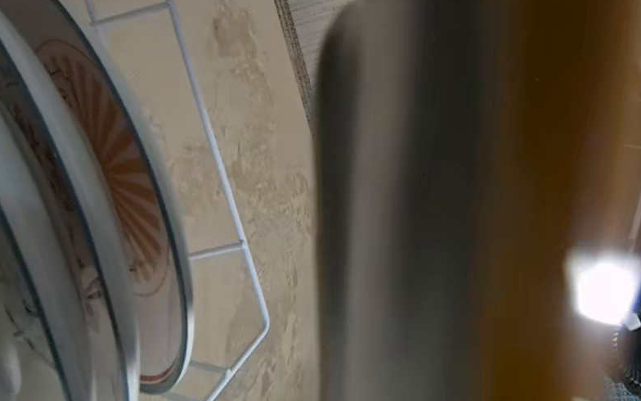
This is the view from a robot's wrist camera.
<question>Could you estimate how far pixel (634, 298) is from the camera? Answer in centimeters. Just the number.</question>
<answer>29.9</answer>
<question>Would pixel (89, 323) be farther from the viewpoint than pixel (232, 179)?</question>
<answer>Nope.</answer>
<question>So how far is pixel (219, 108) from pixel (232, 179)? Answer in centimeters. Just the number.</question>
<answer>6.7</answer>
